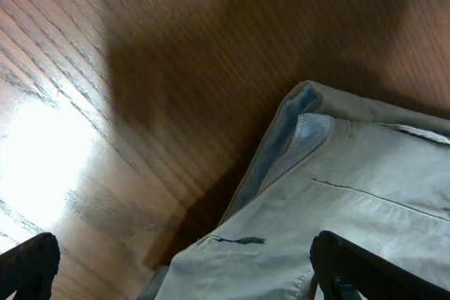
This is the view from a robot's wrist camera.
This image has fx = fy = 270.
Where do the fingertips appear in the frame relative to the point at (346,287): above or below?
above
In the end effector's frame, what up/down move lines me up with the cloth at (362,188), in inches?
down 1.5
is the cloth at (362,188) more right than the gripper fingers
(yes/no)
yes
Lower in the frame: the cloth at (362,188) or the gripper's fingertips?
the gripper's fingertips
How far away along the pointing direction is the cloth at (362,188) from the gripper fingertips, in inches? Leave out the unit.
3.6
